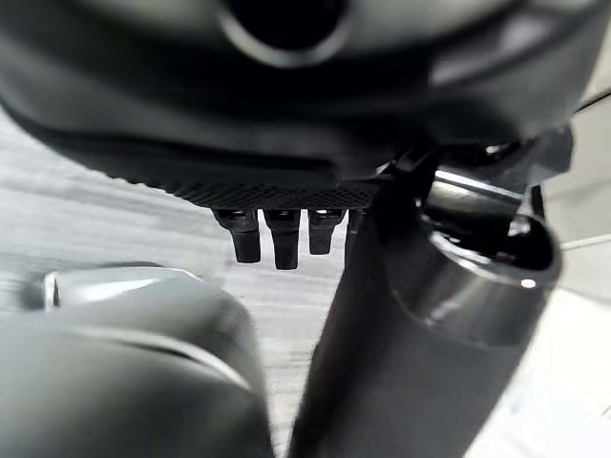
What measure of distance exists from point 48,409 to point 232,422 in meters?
0.055

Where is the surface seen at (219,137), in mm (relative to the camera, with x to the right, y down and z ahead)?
(-24, -25, 69)

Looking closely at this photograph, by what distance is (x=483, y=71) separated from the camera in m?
0.056

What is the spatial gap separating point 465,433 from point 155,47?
0.380 feet

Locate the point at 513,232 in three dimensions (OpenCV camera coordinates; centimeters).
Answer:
(5.0, -0.2, 7.5)

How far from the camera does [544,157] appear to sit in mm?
69

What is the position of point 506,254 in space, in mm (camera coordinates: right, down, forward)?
(45, 3, 70)

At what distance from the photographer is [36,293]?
1.426 feet

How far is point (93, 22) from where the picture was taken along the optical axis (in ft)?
0.161

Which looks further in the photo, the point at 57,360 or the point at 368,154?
the point at 57,360

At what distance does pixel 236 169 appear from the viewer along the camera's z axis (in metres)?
0.076

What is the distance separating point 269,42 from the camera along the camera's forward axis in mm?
53

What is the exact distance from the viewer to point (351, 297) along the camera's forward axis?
70 millimetres

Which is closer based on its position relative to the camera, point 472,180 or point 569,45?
point 569,45

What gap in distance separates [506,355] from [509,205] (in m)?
0.036

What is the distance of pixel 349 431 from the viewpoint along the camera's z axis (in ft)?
0.283

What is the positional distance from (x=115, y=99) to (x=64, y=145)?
0.063ft

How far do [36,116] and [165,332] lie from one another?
0.106 metres

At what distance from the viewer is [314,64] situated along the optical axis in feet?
0.181

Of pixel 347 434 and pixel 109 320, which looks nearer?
pixel 347 434

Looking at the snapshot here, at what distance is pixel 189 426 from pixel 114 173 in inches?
3.23

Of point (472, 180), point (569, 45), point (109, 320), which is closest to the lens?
point (569, 45)

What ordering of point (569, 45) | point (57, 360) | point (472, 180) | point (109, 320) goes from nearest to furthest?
point (569, 45), point (472, 180), point (57, 360), point (109, 320)
